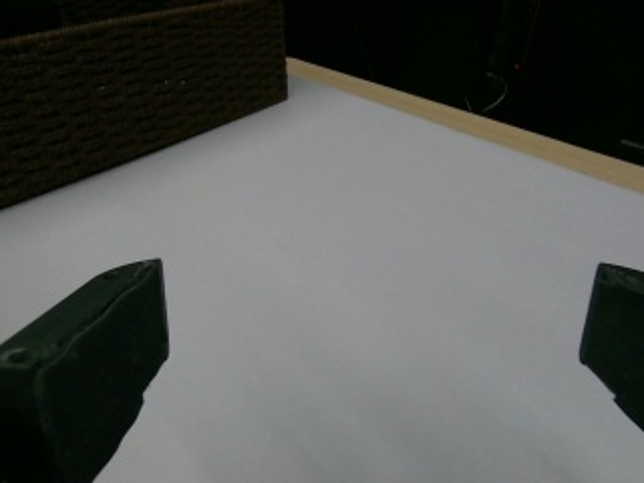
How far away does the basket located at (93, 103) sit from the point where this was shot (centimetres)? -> 38.4 centimetres
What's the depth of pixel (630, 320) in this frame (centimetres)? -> 8.0 centimetres
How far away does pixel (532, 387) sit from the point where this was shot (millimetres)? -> 234 millimetres
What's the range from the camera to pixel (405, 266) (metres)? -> 0.310 metres
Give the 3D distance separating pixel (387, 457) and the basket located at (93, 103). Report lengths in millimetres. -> 367 millimetres
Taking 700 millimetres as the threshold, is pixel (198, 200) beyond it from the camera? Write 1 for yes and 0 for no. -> 0
